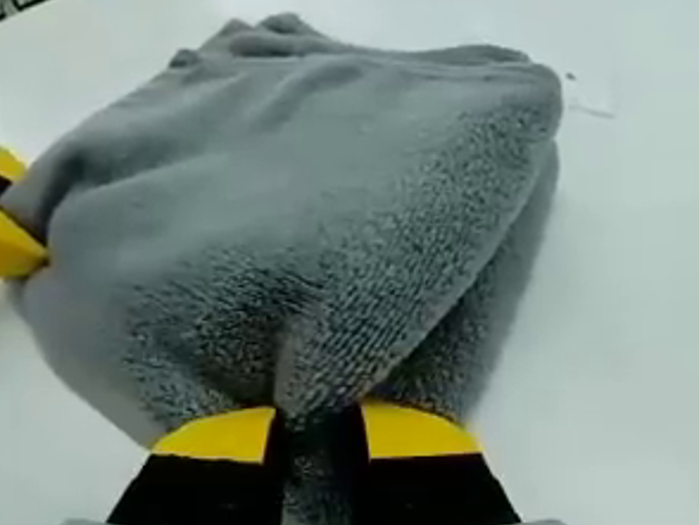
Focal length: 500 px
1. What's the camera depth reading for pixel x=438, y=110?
5.8 inches
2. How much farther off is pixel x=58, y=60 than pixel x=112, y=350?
9.1 inches
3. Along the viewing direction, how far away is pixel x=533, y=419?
5.4 inches
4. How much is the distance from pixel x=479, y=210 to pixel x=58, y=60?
16.3 inches
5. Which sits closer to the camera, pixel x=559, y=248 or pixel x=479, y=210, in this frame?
Pixel x=479, y=210
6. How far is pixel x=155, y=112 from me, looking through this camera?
7.4 inches
